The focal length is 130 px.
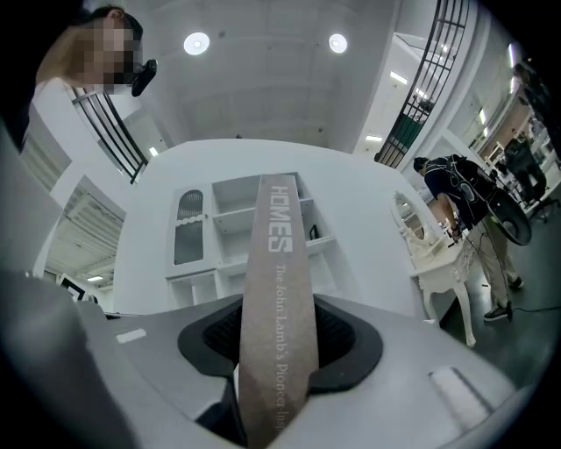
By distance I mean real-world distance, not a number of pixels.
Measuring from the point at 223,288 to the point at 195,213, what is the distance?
1.625ft

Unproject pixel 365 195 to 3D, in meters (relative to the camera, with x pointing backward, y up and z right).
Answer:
(-1.297, 0.339, 0.931)

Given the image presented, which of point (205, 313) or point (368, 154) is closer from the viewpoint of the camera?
point (205, 313)

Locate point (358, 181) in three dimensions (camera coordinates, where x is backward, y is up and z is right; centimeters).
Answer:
(-141.3, 52.8, 94.1)

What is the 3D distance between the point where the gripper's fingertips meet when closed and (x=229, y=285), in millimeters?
798

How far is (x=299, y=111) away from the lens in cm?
373.6

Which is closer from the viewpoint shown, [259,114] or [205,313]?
[205,313]

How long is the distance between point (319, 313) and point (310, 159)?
5.960 ft

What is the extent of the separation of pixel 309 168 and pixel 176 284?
1624 mm

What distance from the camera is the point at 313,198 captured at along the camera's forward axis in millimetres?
921

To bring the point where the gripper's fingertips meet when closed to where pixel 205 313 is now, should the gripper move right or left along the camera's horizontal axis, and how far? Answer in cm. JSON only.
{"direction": "left", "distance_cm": 3.7}

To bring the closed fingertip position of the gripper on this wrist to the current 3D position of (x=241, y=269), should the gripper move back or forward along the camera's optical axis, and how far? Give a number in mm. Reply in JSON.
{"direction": "forward", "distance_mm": 650}

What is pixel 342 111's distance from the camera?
368.3 centimetres

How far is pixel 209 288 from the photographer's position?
2.593ft

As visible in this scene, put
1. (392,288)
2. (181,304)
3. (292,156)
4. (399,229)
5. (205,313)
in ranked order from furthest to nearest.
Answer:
(292,156) > (399,229) > (392,288) > (181,304) > (205,313)

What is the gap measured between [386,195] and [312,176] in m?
0.941

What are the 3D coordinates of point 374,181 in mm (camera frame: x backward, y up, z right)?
(-1449, 565, 1210)

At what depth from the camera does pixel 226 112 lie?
3227 millimetres

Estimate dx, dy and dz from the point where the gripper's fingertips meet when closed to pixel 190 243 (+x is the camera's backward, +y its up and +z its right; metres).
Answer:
(-0.561, -0.046, -0.503)

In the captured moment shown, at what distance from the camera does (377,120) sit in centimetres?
323.5

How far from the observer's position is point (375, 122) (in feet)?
10.866

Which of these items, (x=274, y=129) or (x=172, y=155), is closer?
(x=172, y=155)

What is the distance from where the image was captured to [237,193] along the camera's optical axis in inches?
41.70

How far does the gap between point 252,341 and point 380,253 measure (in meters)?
1.233

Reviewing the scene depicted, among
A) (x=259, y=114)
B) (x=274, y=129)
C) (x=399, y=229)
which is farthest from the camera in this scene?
(x=274, y=129)

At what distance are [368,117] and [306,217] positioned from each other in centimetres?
502.5

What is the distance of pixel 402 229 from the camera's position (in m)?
1.085
